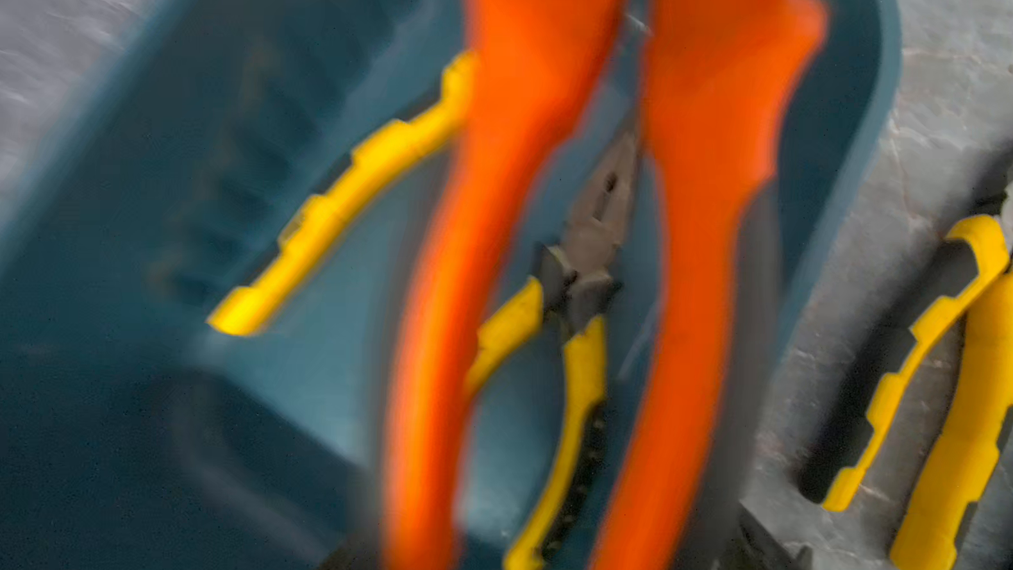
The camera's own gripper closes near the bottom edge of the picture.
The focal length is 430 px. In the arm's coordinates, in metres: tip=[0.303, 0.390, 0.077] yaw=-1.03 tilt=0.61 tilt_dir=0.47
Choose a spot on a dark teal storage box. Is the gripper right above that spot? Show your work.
Dark teal storage box: at (156, 461)
Going straight down, the gripper lands at: (548, 466)
Gap right in the picture ≈ -0.121 m
Gap up in the picture ≈ 0.005 m
Picture right, in the arm's axes = (cos(yaw), sin(yaw)) = (cos(-1.03), sin(-1.03)) = (0.515, -0.857)
Picture up, in the arm's axes = (-sin(yaw), cos(yaw)) = (0.857, 0.515)
Move = gap right × picture right + gap up × picture up = -0.121 × (0.515, -0.857) + 0.005 × (0.857, 0.515) = (-0.058, 0.106) m
New position = tip + move = (0.303, 0.390) + (-0.058, 0.106) = (0.245, 0.496) m
Length of the move = √((-0.058)² + 0.106²) = 0.121 m
Lined up (within 0.02 m)? 0.121 ≥ 0.02, so no
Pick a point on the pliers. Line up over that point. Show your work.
Pliers: at (985, 277)
Going straight down, the gripper lands at: (548, 466)
Gap right in the picture ≈ 0.158 m
Gap up in the picture ≈ 0.064 m
Picture right, in the arm's axes = (cos(yaw), sin(yaw)) = (cos(-1.03), sin(-1.03)) = (0.515, -0.857)
Picture up, in the arm's axes = (-sin(yaw), cos(yaw)) = (0.857, 0.515)
Move = gap right × picture right + gap up × picture up = 0.158 × (0.515, -0.857) + 0.064 × (0.857, 0.515) = (0.136, -0.102) m
New position = tip + move = (0.303, 0.390) + (0.136, -0.102) = (0.439, 0.288) m
Length of the move = √(0.136² + (-0.102)²) = 0.170 m
Lined up to begin with (within 0.02 m)? 0.170 ≥ 0.02, so no
